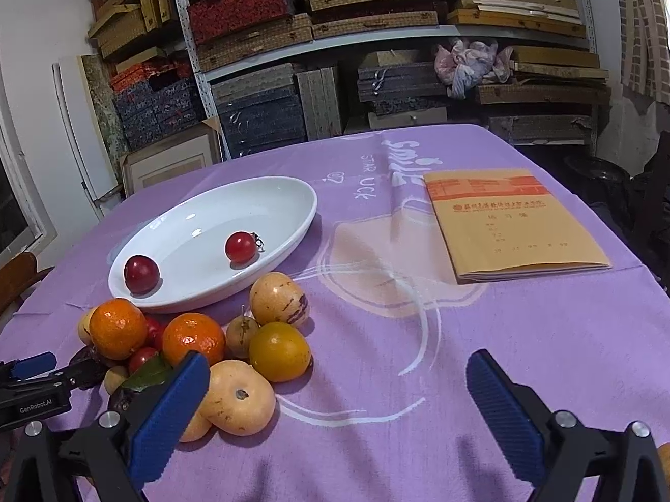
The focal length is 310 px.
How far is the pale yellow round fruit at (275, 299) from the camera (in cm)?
21.2
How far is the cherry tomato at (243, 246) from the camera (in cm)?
30.1
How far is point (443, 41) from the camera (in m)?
1.066
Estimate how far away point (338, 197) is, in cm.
40.1
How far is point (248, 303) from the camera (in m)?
0.260
